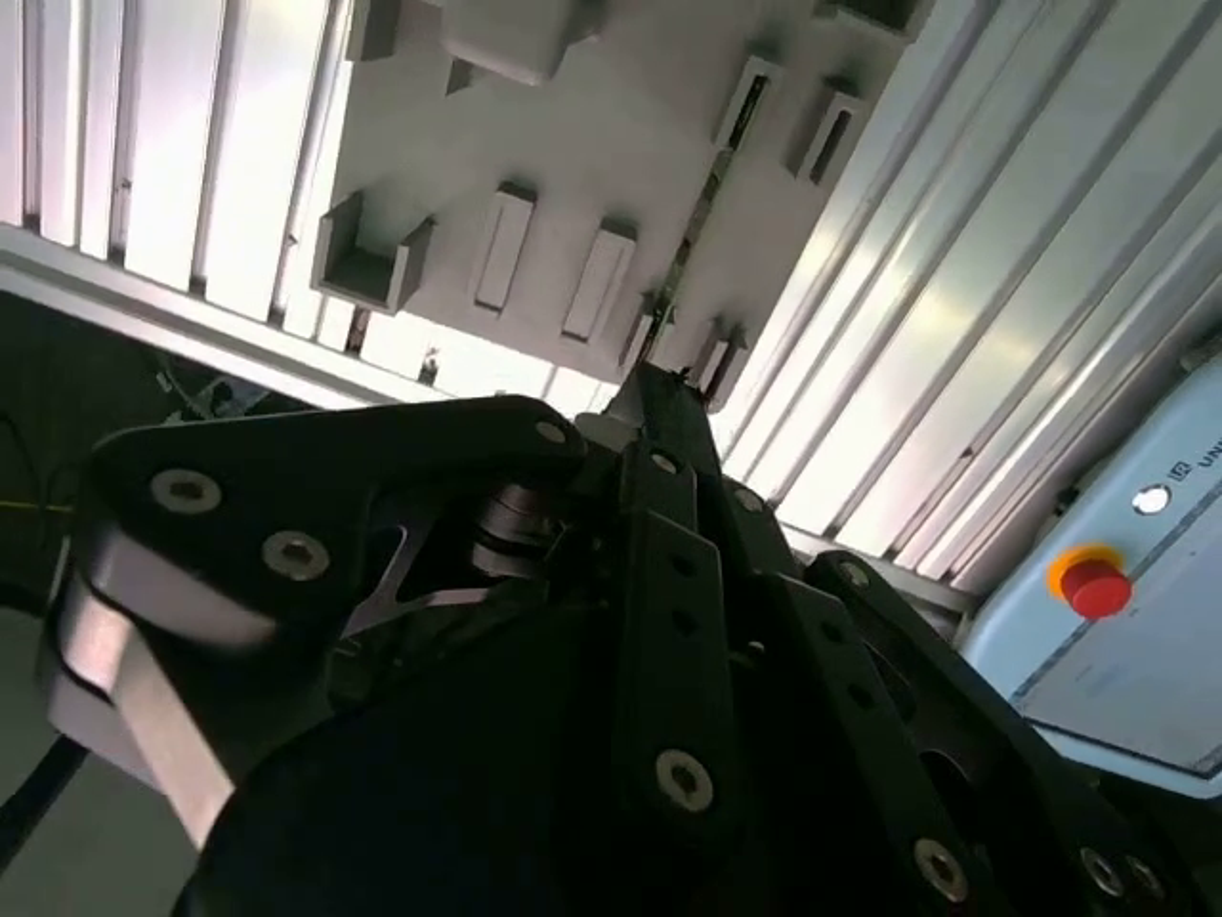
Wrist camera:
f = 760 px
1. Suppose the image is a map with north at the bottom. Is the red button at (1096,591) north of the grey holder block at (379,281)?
yes
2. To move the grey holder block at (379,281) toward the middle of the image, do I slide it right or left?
right
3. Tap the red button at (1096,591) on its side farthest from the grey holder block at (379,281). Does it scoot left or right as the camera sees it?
left
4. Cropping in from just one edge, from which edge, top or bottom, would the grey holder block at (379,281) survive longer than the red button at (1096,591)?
bottom
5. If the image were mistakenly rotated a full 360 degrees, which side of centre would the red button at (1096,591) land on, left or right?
right
